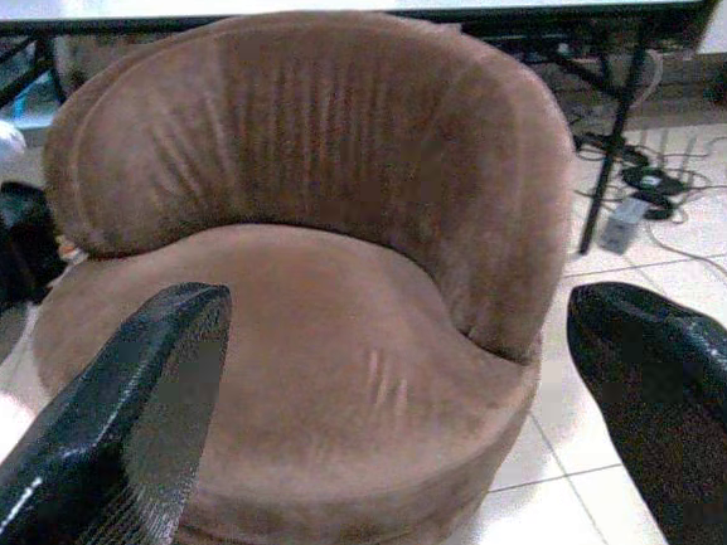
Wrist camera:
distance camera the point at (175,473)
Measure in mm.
75

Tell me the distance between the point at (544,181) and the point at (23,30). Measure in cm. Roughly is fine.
98

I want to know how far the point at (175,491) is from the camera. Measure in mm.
76

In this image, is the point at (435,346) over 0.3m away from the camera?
yep

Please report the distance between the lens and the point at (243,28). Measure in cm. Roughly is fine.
91

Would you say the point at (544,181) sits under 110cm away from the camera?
yep

